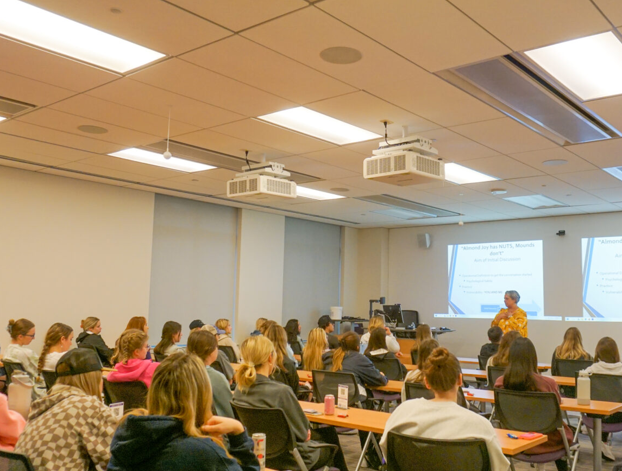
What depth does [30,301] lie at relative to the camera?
7842mm

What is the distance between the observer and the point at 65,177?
831 cm

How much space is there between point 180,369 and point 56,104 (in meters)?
3.80

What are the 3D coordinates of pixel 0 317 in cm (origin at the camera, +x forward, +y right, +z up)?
(751, -389, -103)

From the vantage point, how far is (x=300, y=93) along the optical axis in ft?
15.7

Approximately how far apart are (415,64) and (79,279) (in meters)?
6.07

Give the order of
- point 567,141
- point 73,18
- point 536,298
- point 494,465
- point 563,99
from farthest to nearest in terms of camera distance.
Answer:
point 536,298 > point 567,141 > point 563,99 > point 73,18 > point 494,465

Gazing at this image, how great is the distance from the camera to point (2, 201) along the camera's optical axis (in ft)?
25.1

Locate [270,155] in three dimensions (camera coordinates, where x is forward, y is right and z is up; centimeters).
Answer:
(680, -46, 90)

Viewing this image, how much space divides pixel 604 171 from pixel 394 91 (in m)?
3.97

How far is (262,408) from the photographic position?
3336 mm

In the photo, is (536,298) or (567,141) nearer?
(567,141)

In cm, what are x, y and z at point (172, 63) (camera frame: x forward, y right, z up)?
(421, -96, 119)

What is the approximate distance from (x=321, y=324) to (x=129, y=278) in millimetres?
3242

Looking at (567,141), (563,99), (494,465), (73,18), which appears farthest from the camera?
(567,141)

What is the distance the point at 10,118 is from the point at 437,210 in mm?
7149

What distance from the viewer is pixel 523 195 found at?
355 inches

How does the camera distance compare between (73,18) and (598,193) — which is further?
(598,193)

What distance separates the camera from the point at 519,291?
1141 cm

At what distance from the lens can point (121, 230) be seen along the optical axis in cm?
900

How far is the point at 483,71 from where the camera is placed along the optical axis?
442 cm

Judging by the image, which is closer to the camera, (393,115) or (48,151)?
(393,115)

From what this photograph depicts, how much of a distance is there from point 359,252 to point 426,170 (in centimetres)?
798
